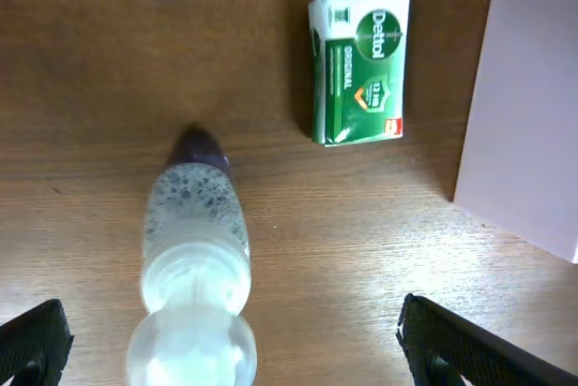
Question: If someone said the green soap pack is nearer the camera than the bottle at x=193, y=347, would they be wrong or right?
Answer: wrong

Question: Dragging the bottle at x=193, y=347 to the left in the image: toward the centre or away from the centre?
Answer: away from the centre

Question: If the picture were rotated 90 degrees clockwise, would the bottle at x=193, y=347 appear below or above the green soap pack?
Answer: above

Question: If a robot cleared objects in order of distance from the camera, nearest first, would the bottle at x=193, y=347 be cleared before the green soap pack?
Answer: yes

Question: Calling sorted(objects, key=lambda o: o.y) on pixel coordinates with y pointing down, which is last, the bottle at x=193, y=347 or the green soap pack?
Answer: the bottle

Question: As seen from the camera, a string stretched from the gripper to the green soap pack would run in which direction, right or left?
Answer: right

